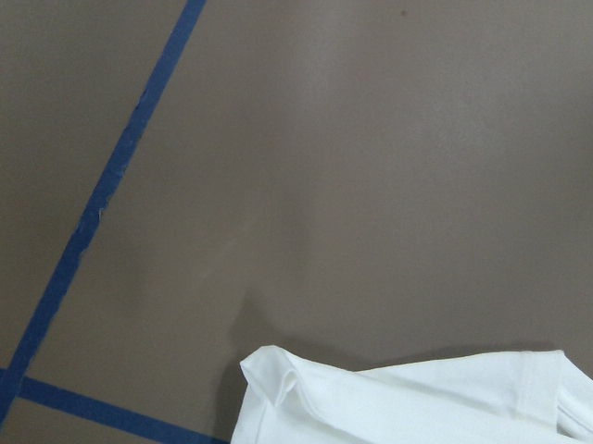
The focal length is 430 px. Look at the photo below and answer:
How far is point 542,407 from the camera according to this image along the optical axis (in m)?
0.250

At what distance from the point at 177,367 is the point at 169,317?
26 mm

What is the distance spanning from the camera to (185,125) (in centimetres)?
24.2

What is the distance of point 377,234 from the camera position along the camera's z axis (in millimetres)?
253

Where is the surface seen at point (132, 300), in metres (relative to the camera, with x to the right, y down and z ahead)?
(-0.085, 0.039, 0.221)

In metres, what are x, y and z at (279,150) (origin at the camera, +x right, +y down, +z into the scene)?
(-0.010, -0.043, 0.250)

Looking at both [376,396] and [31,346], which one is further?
[376,396]

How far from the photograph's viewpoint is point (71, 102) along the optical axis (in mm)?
231

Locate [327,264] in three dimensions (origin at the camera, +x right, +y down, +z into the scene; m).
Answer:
(0.017, 0.022, 0.244)

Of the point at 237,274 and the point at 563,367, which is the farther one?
the point at 563,367

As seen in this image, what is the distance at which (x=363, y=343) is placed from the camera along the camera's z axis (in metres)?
0.241

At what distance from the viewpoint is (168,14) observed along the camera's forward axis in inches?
9.84

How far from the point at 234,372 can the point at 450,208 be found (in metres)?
0.159

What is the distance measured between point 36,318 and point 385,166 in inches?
8.10

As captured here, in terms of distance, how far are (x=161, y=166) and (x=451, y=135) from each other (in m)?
0.178

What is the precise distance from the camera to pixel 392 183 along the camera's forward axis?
0.260 metres

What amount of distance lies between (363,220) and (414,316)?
63 mm

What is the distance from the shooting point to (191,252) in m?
0.231

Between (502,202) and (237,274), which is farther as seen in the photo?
(502,202)

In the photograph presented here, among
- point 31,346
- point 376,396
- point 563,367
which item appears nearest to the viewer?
point 31,346

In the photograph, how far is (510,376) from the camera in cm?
25.1

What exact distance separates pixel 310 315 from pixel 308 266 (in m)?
0.027

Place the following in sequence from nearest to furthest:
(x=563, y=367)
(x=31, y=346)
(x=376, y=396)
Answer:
(x=31, y=346) < (x=376, y=396) < (x=563, y=367)
